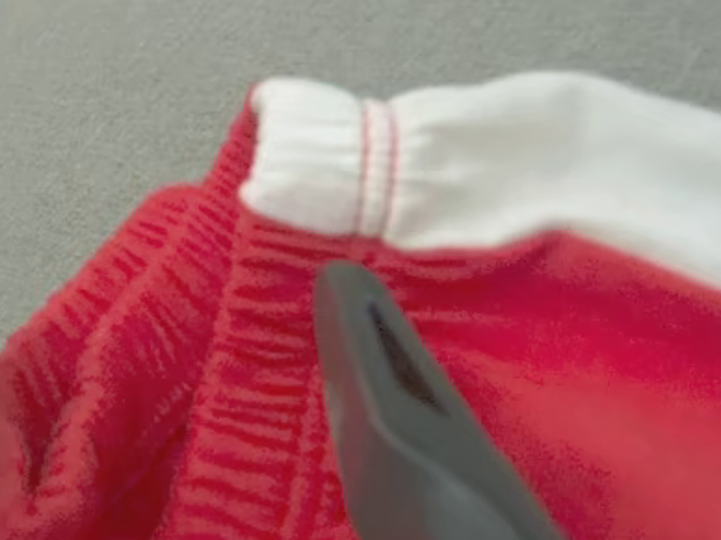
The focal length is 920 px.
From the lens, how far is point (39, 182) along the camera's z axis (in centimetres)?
31.4

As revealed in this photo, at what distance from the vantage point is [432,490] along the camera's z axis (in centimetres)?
8.0

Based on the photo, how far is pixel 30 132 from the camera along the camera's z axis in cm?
34.6

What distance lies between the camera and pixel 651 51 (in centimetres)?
26.3

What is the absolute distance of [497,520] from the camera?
7.7 cm

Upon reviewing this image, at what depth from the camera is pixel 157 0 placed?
40.6cm

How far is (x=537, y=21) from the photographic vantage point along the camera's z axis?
11.53 inches
